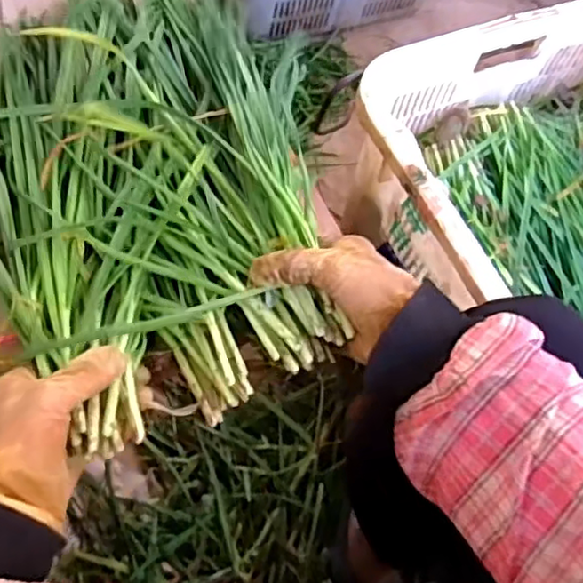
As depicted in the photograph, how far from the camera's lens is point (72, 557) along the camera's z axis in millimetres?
735

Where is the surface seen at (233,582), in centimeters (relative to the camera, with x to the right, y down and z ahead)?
(-6.7, 29.6, 72.2)

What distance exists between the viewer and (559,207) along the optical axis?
29.32 inches

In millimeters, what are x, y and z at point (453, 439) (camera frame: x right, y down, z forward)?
(87, 77, 376)

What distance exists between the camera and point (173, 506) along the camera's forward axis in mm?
777

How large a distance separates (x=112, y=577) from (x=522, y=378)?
0.568 metres

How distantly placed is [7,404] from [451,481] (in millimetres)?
250

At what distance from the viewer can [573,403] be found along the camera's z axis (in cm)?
35.2

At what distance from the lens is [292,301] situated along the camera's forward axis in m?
0.407

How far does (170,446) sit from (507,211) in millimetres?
492

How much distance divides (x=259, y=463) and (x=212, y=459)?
0.056 metres

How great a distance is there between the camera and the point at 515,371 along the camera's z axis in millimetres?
355

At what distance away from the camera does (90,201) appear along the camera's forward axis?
0.432 metres

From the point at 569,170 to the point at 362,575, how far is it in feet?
1.670

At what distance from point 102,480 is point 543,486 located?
550 mm

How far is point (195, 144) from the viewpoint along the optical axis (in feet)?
1.478

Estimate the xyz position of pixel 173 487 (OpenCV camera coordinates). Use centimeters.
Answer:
(-14.4, 22.3, 78.4)

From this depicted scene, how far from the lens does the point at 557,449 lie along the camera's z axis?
34.4cm
